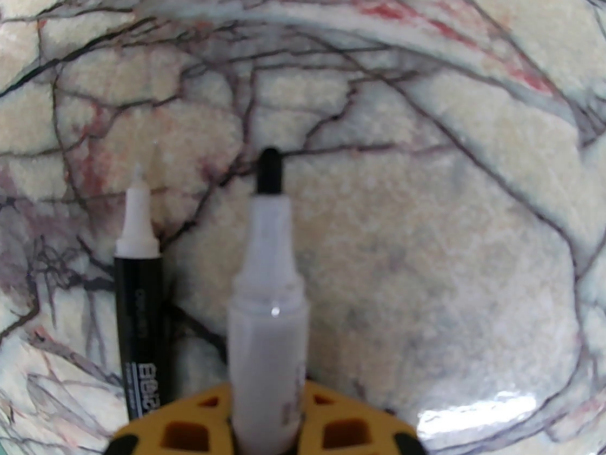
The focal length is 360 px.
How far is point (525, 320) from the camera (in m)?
0.080
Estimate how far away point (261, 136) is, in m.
0.099
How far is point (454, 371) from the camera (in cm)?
8.6
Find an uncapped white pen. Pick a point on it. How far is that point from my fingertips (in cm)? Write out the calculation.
Where the fingertips would meet: at (245, 384), depth ≈ 9.2 cm
Uncapped white pen: at (268, 298), depth ≈ 5.8 cm
Forward = object depth − fingertip depth = 5.8 − 9.2 = -3.4 cm
Right of the fingertips ≈ 0.6 cm
Down from the fingertips ≈ -3.3 cm
Total distance = √(forward² + right² + down²) = √((-3.4)² + 0.6² + (-3.3)²) = 4.8 cm
